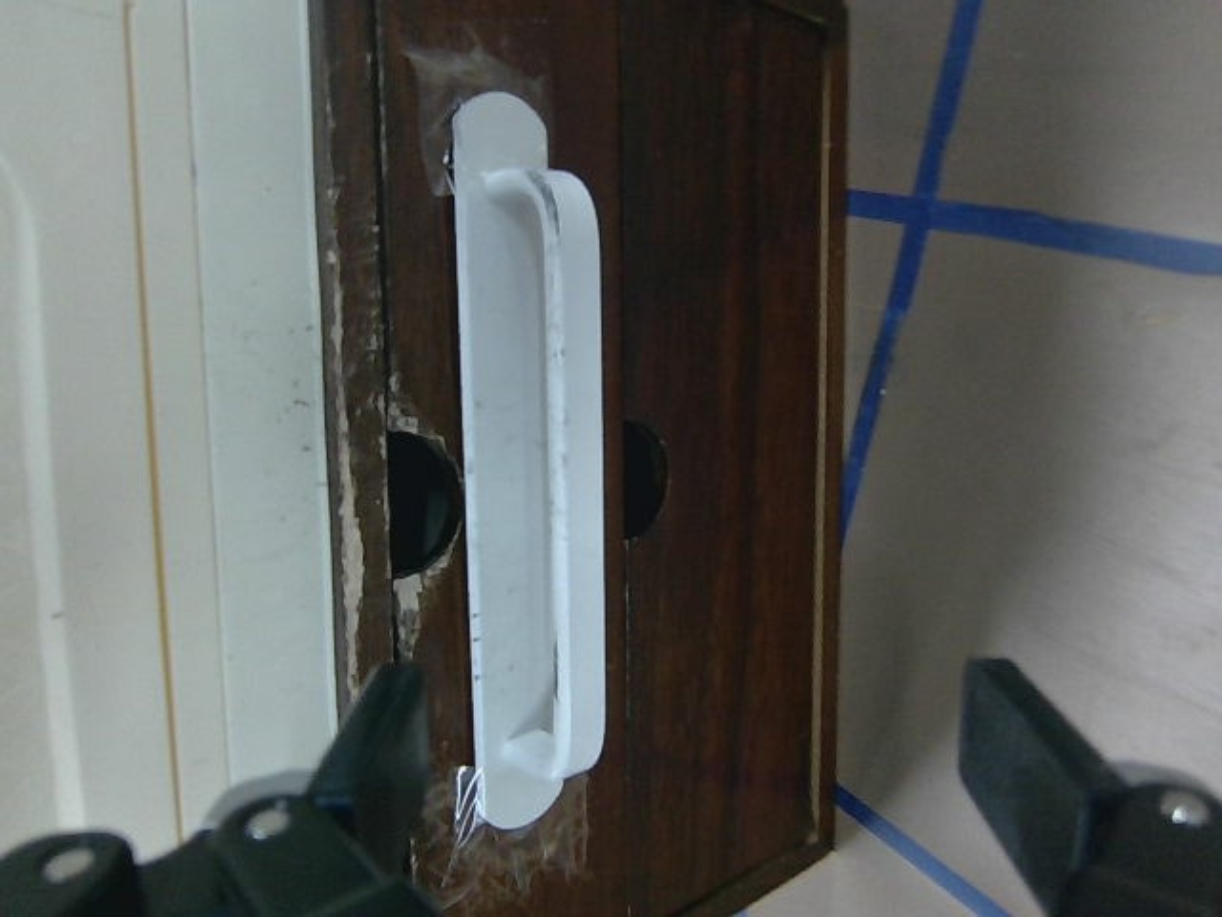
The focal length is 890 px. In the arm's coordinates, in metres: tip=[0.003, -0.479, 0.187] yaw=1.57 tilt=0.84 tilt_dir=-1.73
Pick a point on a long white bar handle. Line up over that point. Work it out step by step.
Long white bar handle: at (526, 495)
Where the gripper would land: (1126, 533)
Offset right in the picture ≈ -0.095 m
Offset up in the picture ≈ 0.020 m
Picture right, in the arm's axes = (cos(yaw), sin(yaw)) = (cos(1.57), sin(1.57)) = (0.001, 1.000)
Picture up, in the arm's axes = (-sin(yaw), cos(yaw)) = (-1.000, 0.001)
Move = offset right * picture right + offset up * picture up = -0.095 * (0.001, 1.000) + 0.020 * (-1.000, 0.001) = (-0.020, -0.095) m
New position = tip + move = (0.003, -0.479) + (-0.020, -0.095) = (-0.017, -0.574) m
Length of the move = sqrt((-0.020)^2 + (-0.095)^2) = 0.097 m
Already lined up (within 0.02 m)? 0.097 >= 0.02, so no
